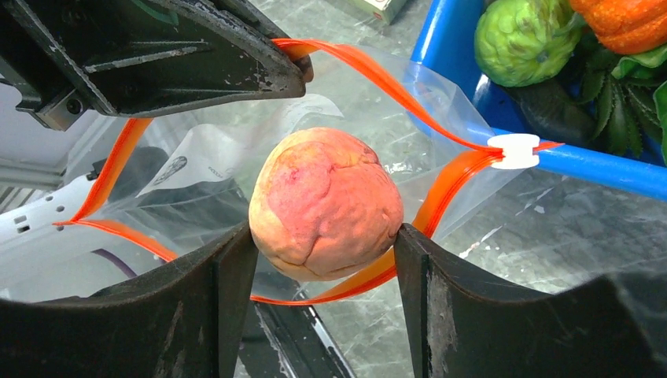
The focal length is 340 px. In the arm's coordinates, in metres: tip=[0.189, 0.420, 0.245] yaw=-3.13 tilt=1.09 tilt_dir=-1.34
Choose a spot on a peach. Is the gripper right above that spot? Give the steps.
Peach: pixel (325, 216)
Going straight down, the gripper lands at: (326, 230)
Offset right in the picture ≈ 0.011 m
Offset up in the picture ≈ 0.004 m
Picture right, in the arm's axes = (cos(yaw), sin(yaw)) = (cos(-3.13), sin(-3.13)) = (-1.000, -0.012)
Picture up, in the arm's axes = (-sin(yaw), cos(yaw)) = (0.012, -1.000)
Move = offset right * picture right + offset up * picture up = 0.011 * (-1.000, -0.012) + 0.004 * (0.012, -1.000) = (-0.011, -0.004) m
New position = tip + move = (0.189, 0.420) + (-0.011, -0.004) = (0.178, 0.416) m
Length of the move = sqrt((-0.011)^2 + (-0.004)^2) = 0.012 m
Lined up (within 0.02 m)? 0.012 < 0.02, so yes
